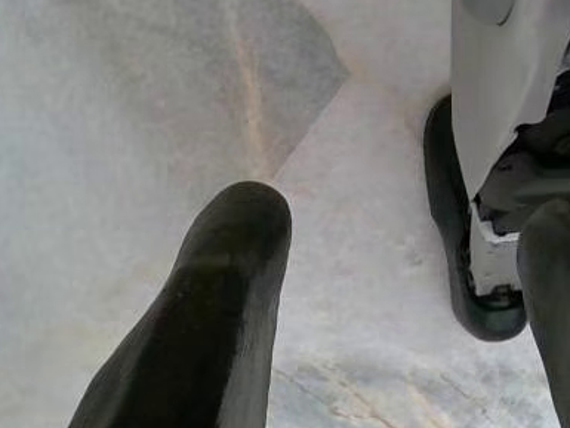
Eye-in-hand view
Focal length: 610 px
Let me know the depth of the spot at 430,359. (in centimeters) roughly 52.4 centimeters
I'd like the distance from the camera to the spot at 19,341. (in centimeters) roughly 57.1 centimeters
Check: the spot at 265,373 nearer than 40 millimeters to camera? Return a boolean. false
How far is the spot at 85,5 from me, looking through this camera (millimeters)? roughly 520 millimeters
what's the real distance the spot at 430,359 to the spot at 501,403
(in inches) roughly 3.0 inches
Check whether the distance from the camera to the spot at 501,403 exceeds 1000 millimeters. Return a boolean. false
